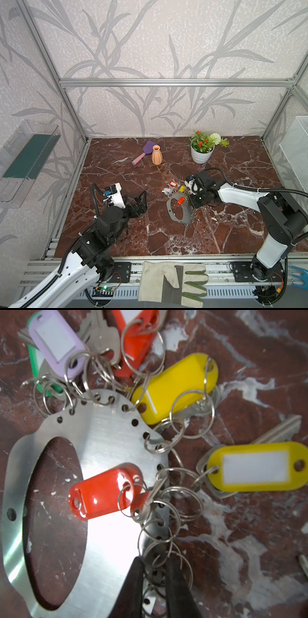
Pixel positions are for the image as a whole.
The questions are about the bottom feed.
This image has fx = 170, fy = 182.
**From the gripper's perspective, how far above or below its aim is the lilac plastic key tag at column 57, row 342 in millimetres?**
102 up

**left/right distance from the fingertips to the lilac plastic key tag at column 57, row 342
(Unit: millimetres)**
54 left

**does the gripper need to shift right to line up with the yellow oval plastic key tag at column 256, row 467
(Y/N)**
Y

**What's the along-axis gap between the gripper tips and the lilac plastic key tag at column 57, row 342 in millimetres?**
60

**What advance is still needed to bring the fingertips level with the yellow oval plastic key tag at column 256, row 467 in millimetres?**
15

